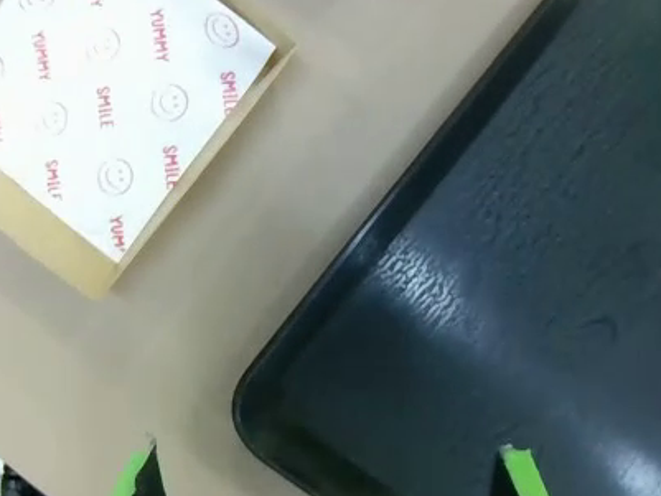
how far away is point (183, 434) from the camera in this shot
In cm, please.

approximately 28 cm

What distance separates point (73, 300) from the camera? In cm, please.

approximately 28 cm

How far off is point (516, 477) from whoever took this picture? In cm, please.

approximately 11 cm

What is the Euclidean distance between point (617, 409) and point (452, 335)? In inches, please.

approximately 4 in

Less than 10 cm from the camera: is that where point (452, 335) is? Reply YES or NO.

NO

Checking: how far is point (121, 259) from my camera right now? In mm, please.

approximately 273 mm

